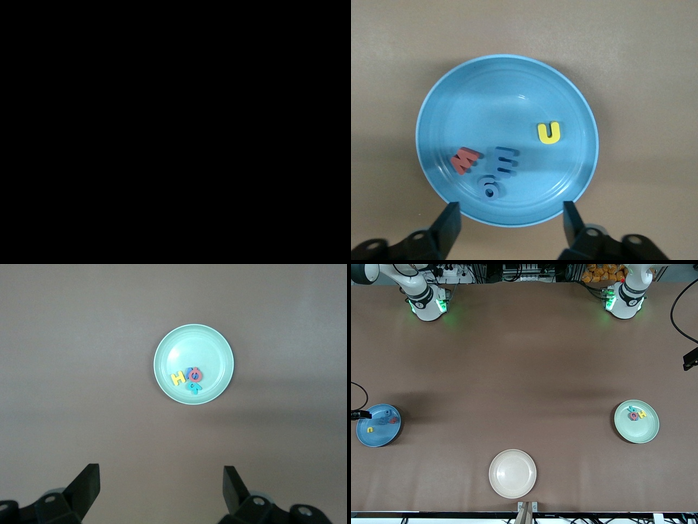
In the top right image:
I need the width of the red letter at <464, 159>. -> 24 millimeters
How wide must the gripper open to fit around the blue plate at <503, 97>? -> 195 millimeters
Let me know the depth of the yellow letter at <549, 140>. -> 234 millimeters
